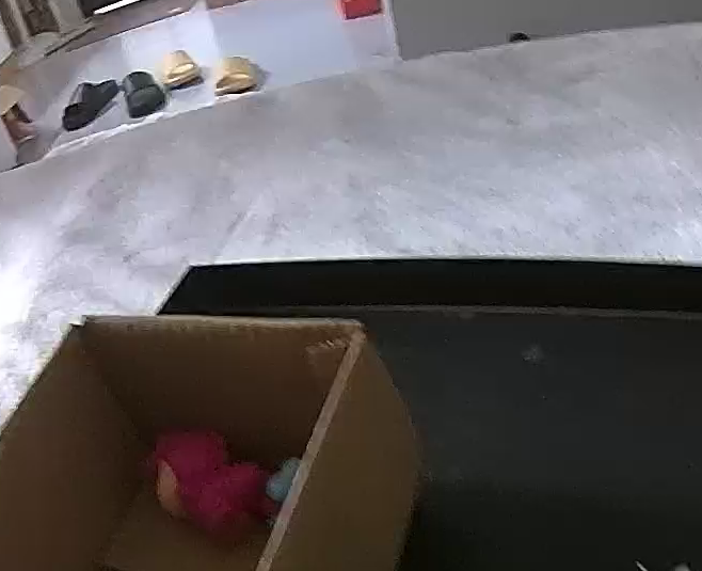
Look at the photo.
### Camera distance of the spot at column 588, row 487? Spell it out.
three hundred four millimetres

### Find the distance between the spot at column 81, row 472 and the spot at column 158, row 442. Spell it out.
thirty-seven millimetres

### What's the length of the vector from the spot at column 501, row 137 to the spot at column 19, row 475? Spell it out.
four hundred one millimetres

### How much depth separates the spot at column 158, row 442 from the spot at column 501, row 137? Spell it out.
two hundred twenty millimetres

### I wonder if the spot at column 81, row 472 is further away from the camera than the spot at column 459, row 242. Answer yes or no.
no

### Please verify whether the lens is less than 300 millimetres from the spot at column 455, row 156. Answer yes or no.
no

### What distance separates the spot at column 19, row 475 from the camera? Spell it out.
two hundred ninety-five millimetres

